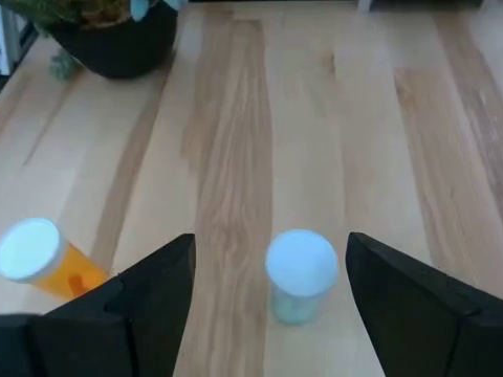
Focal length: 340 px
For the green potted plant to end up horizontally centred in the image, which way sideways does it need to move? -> right
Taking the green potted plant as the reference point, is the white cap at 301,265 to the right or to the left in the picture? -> right
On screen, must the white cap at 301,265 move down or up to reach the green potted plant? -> up
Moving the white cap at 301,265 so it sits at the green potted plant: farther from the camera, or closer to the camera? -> farther
